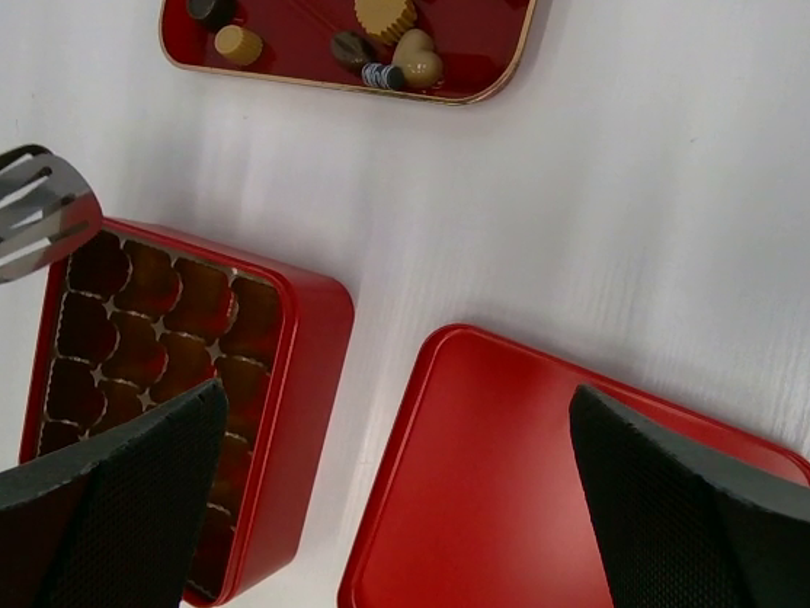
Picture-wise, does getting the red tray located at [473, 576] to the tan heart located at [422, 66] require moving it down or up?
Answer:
up
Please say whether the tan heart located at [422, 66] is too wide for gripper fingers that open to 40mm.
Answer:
no
